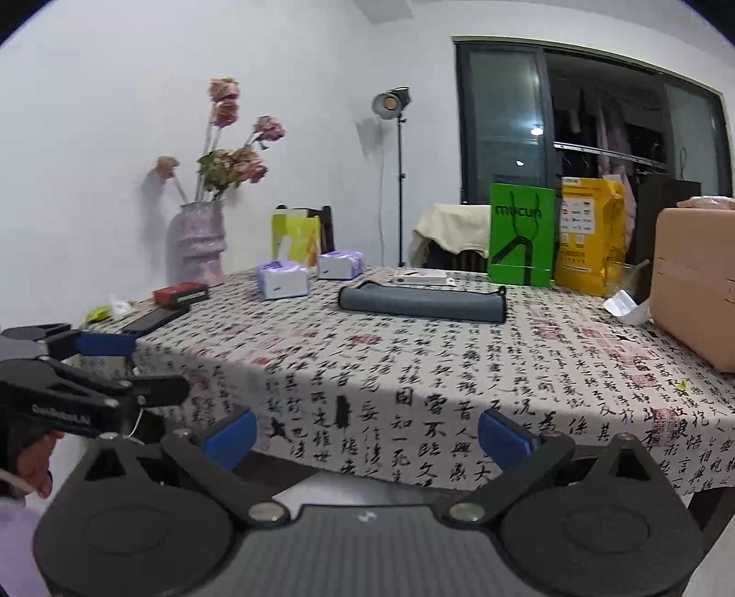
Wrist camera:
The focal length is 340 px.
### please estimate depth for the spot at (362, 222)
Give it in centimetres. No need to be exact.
204

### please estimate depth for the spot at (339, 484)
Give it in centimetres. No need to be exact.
36

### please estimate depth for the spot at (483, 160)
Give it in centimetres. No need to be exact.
213

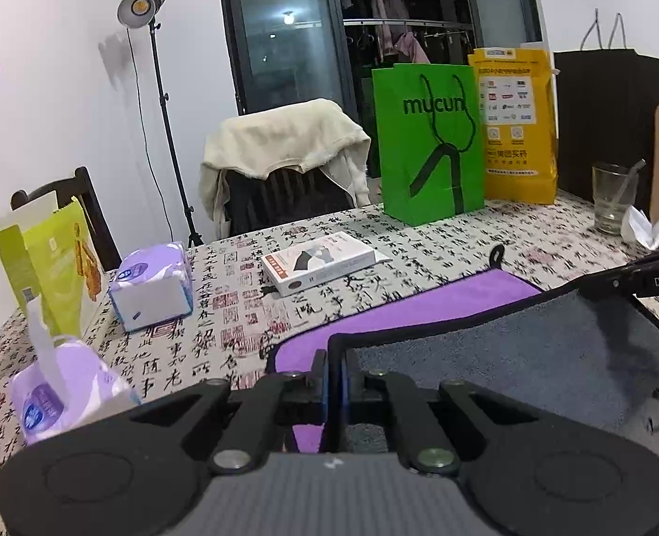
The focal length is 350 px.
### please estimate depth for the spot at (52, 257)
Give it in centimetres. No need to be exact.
34

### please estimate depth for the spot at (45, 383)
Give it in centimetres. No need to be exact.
19

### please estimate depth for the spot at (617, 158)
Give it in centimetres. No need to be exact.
46

